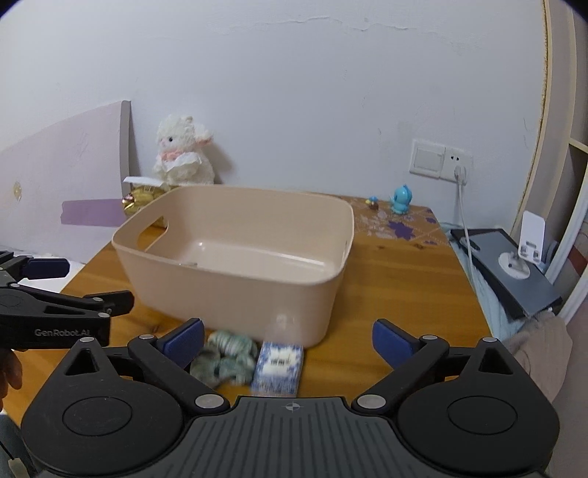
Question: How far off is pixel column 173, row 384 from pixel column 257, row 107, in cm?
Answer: 65.6 centimetres

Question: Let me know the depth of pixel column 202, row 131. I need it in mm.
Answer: 560 millimetres

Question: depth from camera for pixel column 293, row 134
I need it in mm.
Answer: 611 millimetres

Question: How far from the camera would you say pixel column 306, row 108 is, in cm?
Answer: 57.1 centimetres

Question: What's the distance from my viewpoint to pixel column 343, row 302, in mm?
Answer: 383 millimetres

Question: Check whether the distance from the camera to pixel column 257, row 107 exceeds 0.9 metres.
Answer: no

